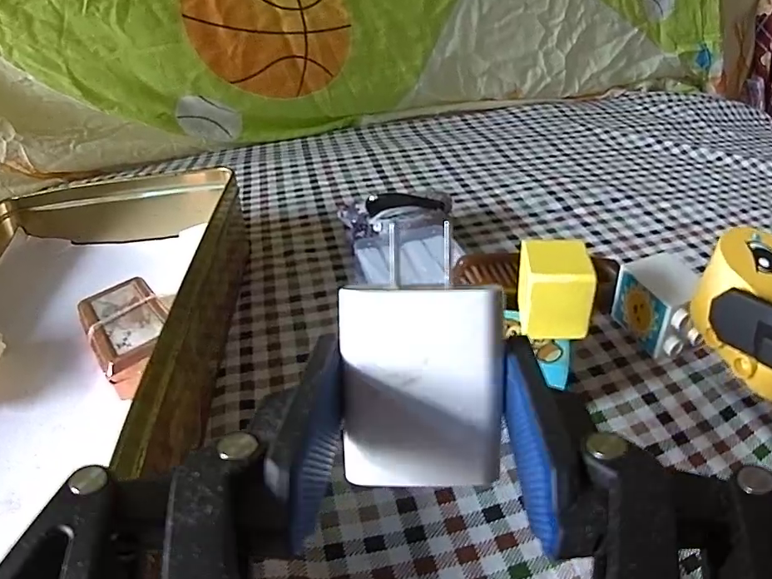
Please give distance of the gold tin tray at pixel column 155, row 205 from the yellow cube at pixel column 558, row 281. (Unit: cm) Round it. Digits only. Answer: 26
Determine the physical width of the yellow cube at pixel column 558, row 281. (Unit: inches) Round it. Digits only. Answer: 1
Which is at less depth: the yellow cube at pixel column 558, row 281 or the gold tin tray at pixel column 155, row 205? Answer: yellow cube
